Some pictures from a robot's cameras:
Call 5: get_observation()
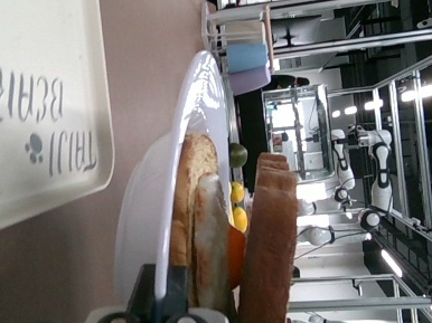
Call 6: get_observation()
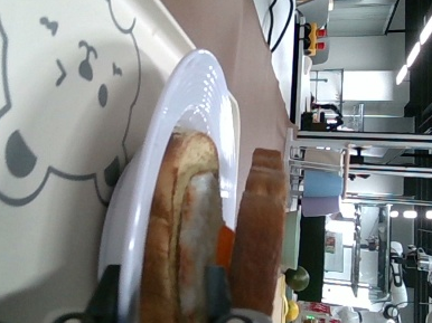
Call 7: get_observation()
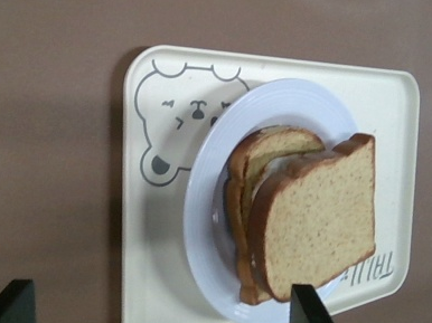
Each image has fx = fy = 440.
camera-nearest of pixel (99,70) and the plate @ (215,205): Pixel (99,70).
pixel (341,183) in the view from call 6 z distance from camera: 125 cm.
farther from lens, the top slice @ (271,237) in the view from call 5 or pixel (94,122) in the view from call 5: Pixel (94,122) in the view from call 5.
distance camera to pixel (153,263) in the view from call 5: 16 cm.
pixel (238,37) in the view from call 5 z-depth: 115 cm.
